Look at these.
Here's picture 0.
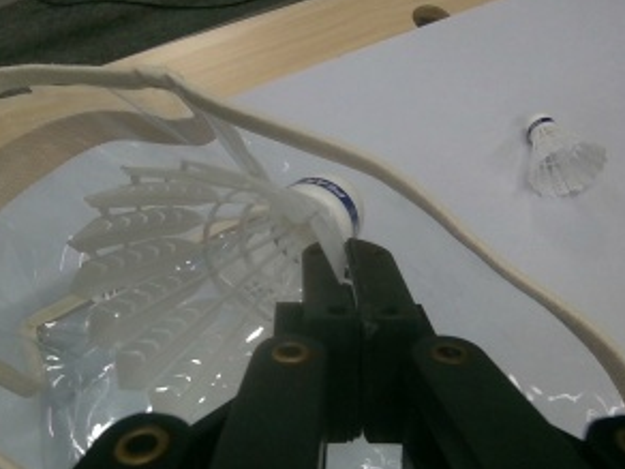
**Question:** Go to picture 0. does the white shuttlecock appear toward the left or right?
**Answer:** Right

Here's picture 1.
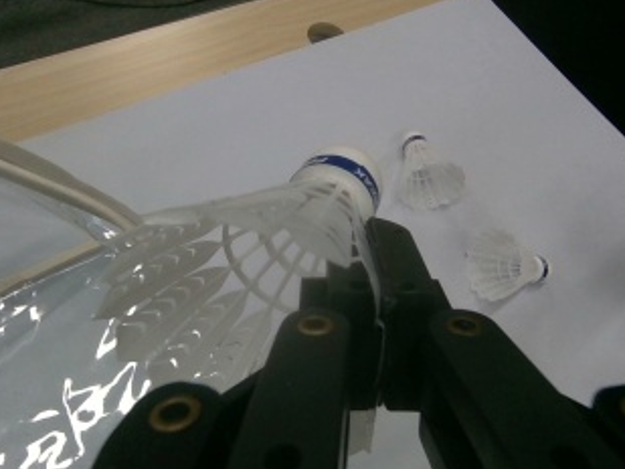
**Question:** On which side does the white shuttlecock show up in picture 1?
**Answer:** Right

